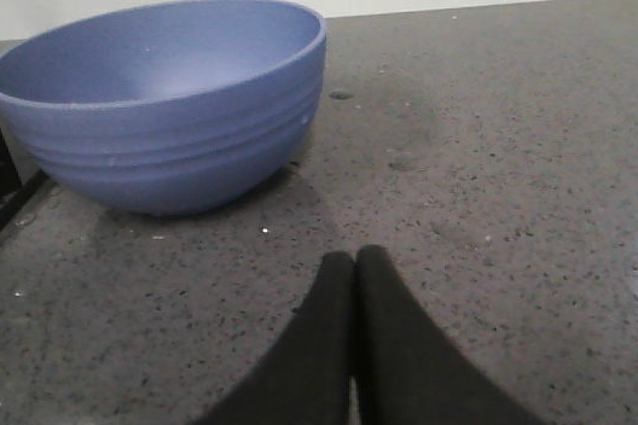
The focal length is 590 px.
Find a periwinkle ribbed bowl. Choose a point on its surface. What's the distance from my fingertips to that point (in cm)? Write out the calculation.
Where the fingertips would meet: at (361, 292), depth ≈ 11.7 cm
Periwinkle ribbed bowl: at (161, 103), depth ≈ 20.5 cm
Forward = object depth - fingertip depth = 20.5 - 11.7 = 8.8 cm
Right of the fingertips ≈ -6.9 cm
Down from the fingertips ≈ -4.2 cm
Straight-line distance = sqrt(forward^2 + right^2 + down^2) = sqrt(8.8^2 + (-6.9)^2 + (-4.2)^2) = 11.9 cm
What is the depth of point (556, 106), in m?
0.349
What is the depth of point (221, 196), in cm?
25.2
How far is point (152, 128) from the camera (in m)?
0.211
